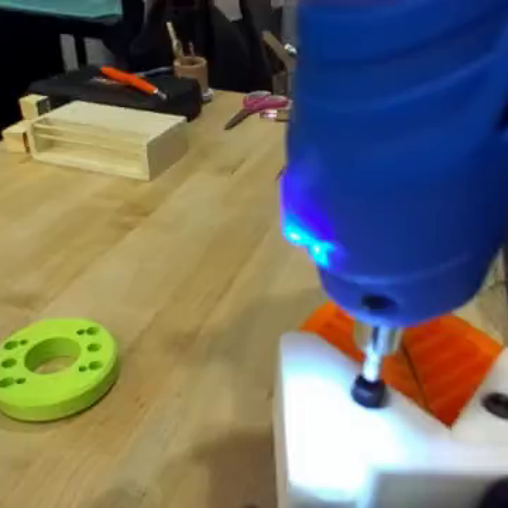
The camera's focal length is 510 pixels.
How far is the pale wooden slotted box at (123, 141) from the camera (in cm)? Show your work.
Real size ≈ 21.0 cm
Endpoints: (30, 126), (185, 152)
Apparent size = sqrt((185 - 30)^2 + (152 - 126)^2) = 157 px
Distance = focal length * real size / apparent size = 510 * 21.0 / 157 = 68.2 cm
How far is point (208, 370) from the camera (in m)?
0.385
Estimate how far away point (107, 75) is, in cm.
83.4
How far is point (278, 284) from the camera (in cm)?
47.9
